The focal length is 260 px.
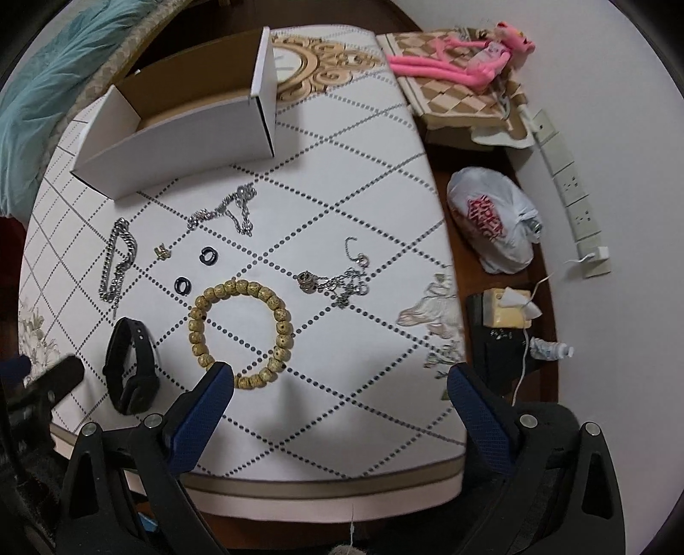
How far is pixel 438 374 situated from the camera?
17.2 centimetres

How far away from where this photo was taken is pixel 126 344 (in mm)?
161

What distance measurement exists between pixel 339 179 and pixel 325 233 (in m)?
0.046

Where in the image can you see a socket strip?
(571, 179)

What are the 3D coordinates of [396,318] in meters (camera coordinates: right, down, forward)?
(0.039, 0.019, 0.177)

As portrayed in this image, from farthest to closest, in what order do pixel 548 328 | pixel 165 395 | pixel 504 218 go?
pixel 548 328 > pixel 504 218 > pixel 165 395

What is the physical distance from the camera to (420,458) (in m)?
0.163

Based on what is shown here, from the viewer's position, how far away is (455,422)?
0.549 ft

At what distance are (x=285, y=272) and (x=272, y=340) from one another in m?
0.048

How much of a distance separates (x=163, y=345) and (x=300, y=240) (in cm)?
13.3

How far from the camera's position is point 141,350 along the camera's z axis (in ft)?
0.491

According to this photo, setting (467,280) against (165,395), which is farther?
(467,280)

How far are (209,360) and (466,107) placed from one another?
2.336 ft

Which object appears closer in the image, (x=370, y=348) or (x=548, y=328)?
(x=370, y=348)

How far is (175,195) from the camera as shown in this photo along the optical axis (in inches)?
7.27

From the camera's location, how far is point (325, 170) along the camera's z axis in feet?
0.628

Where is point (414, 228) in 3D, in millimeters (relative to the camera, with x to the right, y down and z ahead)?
(55, -46, 187)

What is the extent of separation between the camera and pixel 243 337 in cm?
17.1
